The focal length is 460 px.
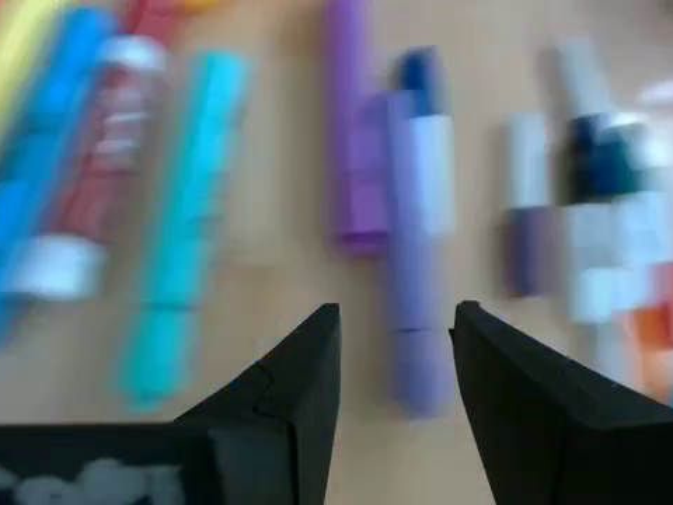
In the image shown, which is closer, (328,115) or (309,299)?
(309,299)

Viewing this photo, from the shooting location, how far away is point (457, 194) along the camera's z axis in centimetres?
19.0

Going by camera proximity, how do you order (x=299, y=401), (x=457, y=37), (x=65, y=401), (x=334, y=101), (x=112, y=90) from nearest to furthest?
(x=299, y=401)
(x=65, y=401)
(x=112, y=90)
(x=334, y=101)
(x=457, y=37)

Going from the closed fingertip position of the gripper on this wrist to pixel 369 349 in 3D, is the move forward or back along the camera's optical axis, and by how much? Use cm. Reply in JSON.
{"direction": "forward", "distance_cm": 5.2}

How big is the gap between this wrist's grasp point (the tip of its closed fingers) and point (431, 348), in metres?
0.058

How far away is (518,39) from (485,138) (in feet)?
0.223

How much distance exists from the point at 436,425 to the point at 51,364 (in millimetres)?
124

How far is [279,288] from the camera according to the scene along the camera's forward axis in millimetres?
160

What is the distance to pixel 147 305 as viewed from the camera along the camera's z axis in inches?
5.61

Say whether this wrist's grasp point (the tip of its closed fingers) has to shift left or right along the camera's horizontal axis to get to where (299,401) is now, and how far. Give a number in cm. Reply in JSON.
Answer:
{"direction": "left", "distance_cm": 2.2}

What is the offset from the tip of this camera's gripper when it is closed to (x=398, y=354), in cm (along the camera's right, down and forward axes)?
(0.5, 1.6, 5.0)

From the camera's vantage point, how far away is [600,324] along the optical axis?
0.177 metres

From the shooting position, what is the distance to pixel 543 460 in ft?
0.221

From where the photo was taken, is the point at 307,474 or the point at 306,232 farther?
the point at 306,232

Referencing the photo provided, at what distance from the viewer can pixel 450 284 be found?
17.6 centimetres

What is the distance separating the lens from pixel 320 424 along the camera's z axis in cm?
7.8

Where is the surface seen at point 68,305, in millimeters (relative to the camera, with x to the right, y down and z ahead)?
(-82, 16, 145)

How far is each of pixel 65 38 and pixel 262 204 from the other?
0.086 m

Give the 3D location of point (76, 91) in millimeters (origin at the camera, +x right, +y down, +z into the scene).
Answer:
(-85, -53, 155)

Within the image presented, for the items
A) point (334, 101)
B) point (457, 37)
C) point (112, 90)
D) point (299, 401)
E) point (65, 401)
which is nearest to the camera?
point (299, 401)

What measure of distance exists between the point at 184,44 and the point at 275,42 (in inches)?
1.43

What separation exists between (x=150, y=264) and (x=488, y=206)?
13.2cm

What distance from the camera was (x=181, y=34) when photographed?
186 millimetres

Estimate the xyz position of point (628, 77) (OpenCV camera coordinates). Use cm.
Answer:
(16.0, -9.6, 24.1)

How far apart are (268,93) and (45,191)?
8.6 centimetres

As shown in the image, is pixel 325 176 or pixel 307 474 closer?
pixel 307 474

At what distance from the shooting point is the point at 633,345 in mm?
176
